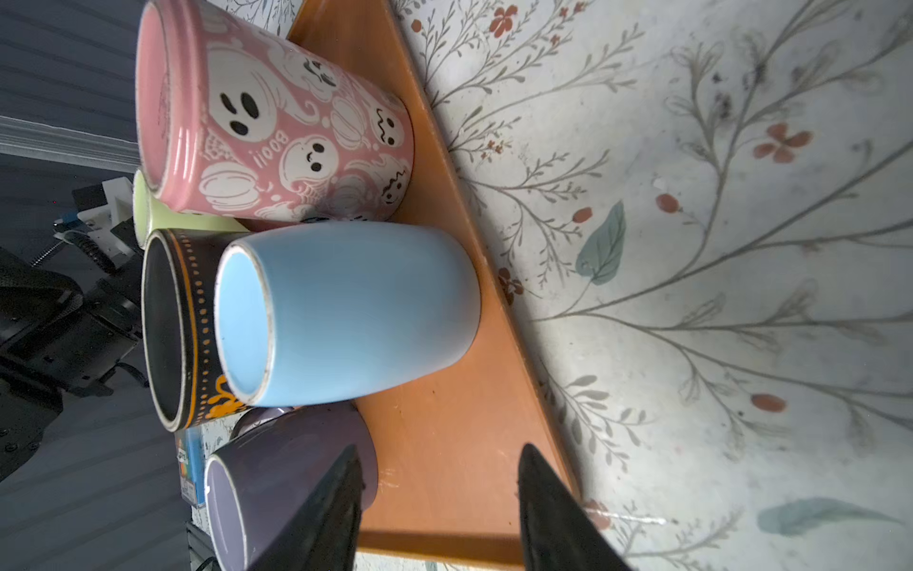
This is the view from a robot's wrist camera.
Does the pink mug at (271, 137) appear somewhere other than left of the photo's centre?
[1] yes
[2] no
[2]
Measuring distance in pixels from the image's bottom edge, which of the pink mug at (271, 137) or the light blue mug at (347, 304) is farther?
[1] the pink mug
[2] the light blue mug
[1]
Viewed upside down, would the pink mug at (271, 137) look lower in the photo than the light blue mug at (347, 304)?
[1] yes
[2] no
[1]
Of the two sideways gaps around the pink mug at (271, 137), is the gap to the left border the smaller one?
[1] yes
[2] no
[1]
